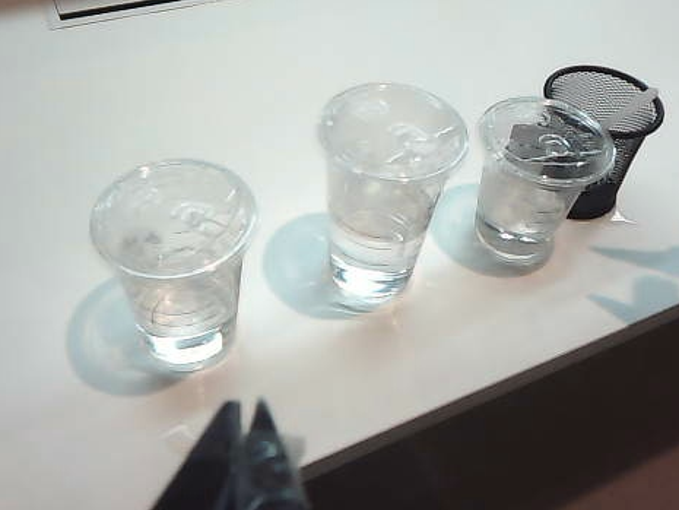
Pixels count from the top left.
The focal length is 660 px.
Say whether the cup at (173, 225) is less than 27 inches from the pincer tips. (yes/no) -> Yes.
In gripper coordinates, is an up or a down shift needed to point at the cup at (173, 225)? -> Down.
